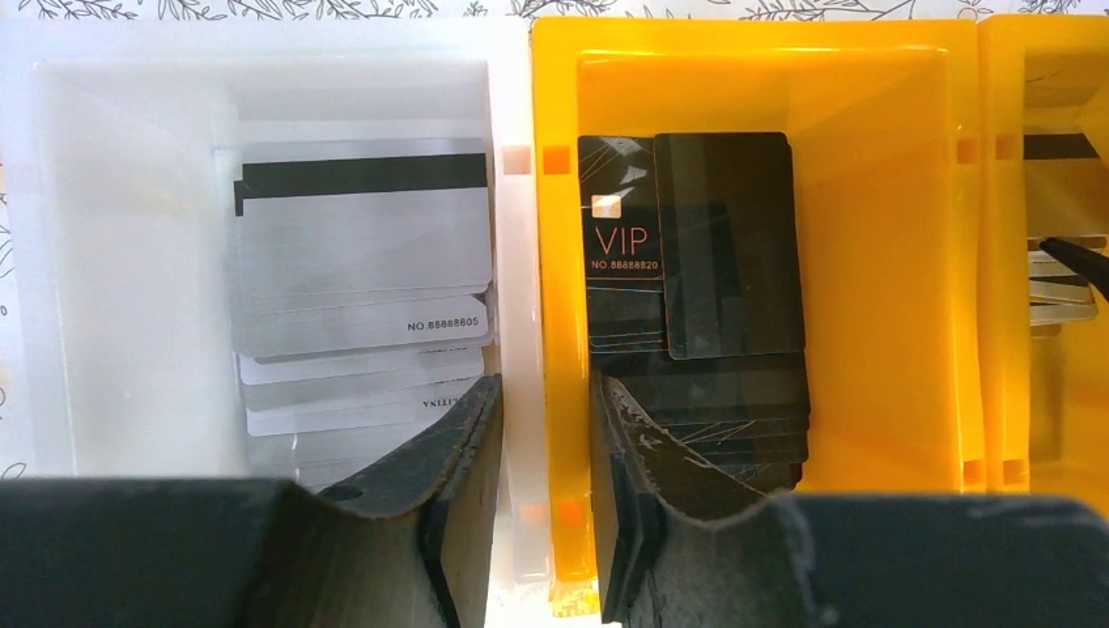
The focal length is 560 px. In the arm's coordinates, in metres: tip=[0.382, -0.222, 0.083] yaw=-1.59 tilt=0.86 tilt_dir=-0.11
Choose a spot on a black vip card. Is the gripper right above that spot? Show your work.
Black vip card: at (726, 170)
Where the gripper would land: (548, 390)
Gap right in the picture: about 0.073 m
Gap up in the picture: about 0.073 m
Picture right, in the arm's axes = (cos(yaw), sin(yaw)) = (cos(-1.59), sin(-1.59)) = (-0.019, -1.000)
Picture up, in the arm's axes = (-sin(yaw), cos(yaw)) = (1.000, -0.019)
Move = gap right * picture right + gap up * picture up = 0.073 * (-0.019, -1.000) + 0.073 * (1.000, -0.019) = (0.072, -0.074) m
New position = tip + move = (0.382, -0.222) + (0.072, -0.074) = (0.454, -0.296) m
Length of the move = sqrt(0.072^2 + (-0.074)^2) = 0.103 m
Lined up (within 0.02 m)? 0.103 >= 0.02, so no
